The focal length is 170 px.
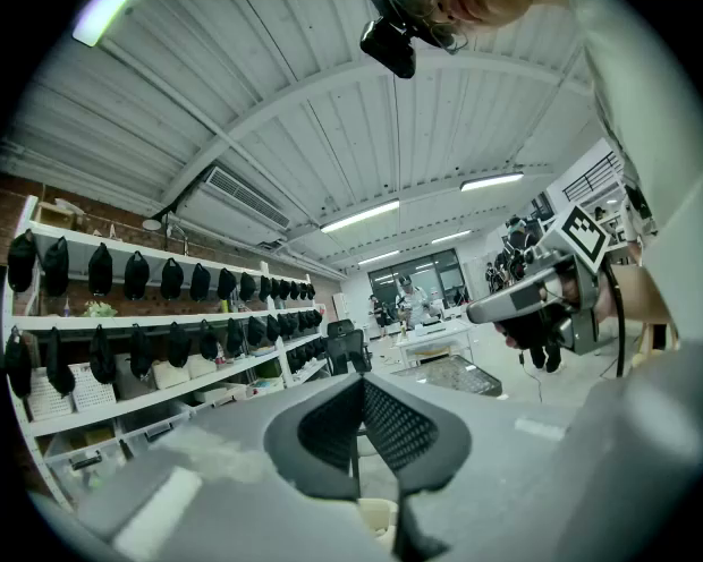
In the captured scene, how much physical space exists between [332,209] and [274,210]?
895mm

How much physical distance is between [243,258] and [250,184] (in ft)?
3.501

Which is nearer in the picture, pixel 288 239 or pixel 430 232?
pixel 288 239

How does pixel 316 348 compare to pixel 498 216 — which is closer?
pixel 316 348

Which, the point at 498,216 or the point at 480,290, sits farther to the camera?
the point at 480,290

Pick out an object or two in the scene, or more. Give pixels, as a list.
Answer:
- bin (375, 517)

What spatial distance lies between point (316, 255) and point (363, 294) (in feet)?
5.707

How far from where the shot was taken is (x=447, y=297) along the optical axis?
442.0 cm

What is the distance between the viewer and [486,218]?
3249mm

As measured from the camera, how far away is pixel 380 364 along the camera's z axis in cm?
315.2

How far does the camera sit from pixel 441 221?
11.424 feet

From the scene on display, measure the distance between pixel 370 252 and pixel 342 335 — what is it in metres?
2.654

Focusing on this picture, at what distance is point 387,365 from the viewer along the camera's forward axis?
3.019 m

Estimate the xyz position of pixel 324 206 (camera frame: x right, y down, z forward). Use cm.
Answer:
(-38.9, -108.7, 238.0)

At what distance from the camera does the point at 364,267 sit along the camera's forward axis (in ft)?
15.928

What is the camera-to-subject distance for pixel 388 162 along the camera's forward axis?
1.773m

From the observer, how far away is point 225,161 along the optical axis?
124.5 centimetres

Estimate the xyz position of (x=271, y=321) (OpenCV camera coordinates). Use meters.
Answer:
(-0.778, 0.389, 1.554)
